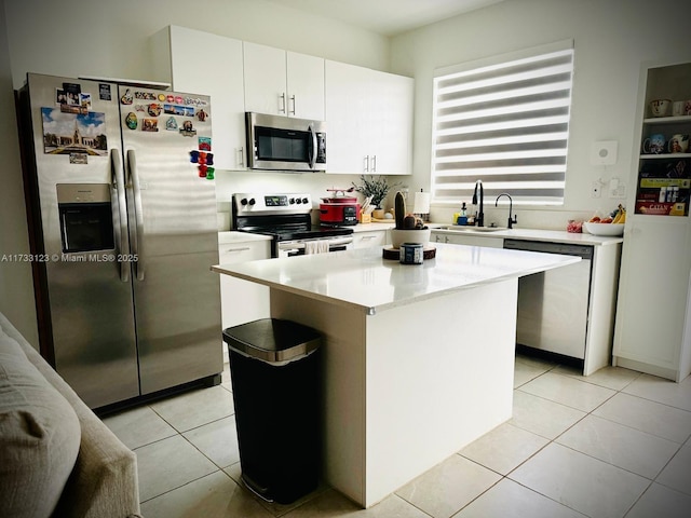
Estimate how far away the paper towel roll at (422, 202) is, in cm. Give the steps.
Edges: (421, 191), (421, 214)
True size ≈ 21.9 cm
Size in the image = 214 − 191 = 23 px
Focal length ≈ 470 px
Distance = focal length × true size ÷ size in the image = 470 × 21.9 ÷ 23 = 447.5 cm
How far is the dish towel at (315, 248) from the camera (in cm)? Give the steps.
Edges: (304, 248), (329, 246)
True size ≈ 19.8 cm
Size in the image = √((329 − 304)² + (248 − 246)²) = 25 px
Distance = focal length × true size ÷ size in the image = 470 × 19.8 ÷ 25 = 372.2 cm
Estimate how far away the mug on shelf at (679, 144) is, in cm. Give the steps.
Edges: (668, 142), (690, 142)
True size ≈ 14.4 cm
Size in the image = 690 − 668 = 22 px
Distance = focal length × true size ÷ size in the image = 470 × 14.4 ÷ 22 = 307.6 cm
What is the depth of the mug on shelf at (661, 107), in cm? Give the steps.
Edges: (649, 108), (670, 108)
True size ≈ 13.8 cm
Size in the image = 670 − 649 = 21 px
Distance = focal length × true size ÷ size in the image = 470 × 13.8 ÷ 21 = 308.9 cm
